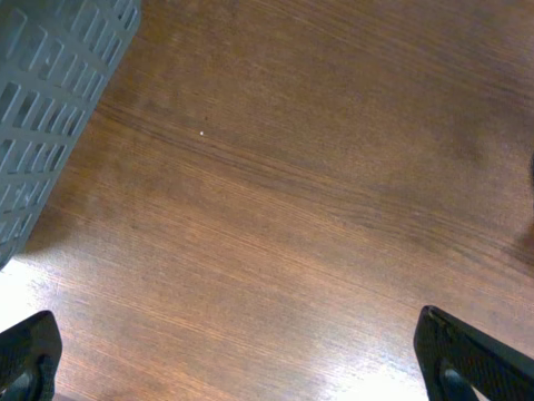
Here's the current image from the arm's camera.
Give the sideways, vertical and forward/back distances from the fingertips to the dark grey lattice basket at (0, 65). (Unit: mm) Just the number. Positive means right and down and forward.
(-133, -53, +141)
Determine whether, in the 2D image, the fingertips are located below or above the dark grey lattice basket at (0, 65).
below
